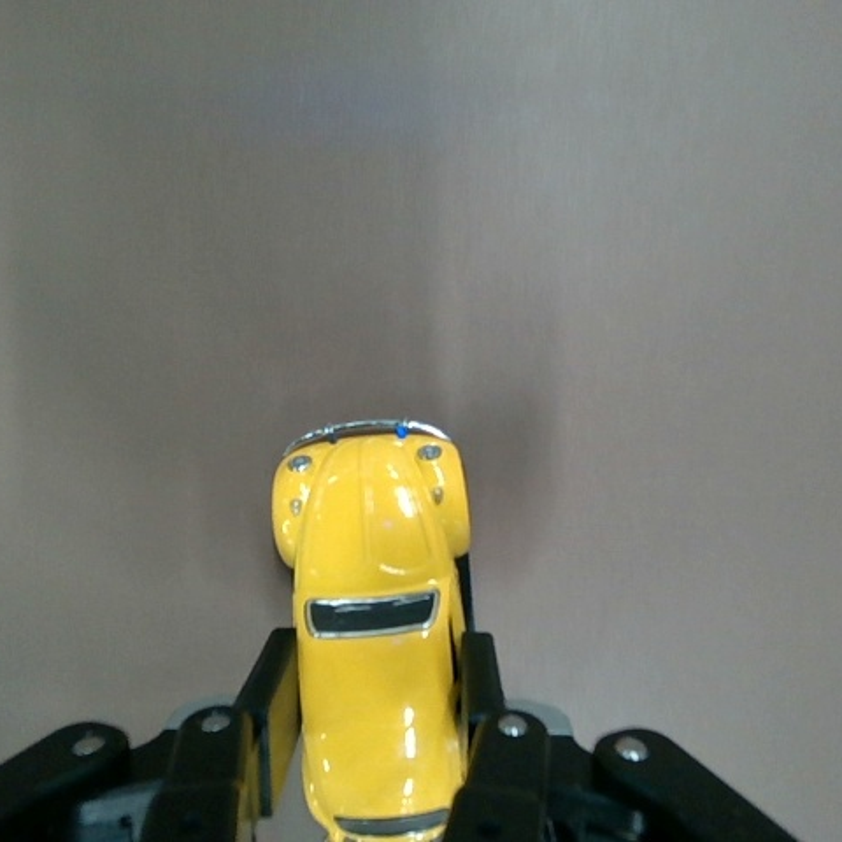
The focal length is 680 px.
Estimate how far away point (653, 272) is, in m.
0.176
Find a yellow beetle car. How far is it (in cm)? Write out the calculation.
Pixel: (369, 507)
Edges: (297, 631), (462, 631)
Span in the image = 462 - 297 = 165 px
Physical span: about 3.6 cm
Depth = focal length * physical span / span in the image = 680 * 3.6 / 165 = 14.8 cm
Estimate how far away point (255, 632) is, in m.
0.181
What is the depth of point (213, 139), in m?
0.173
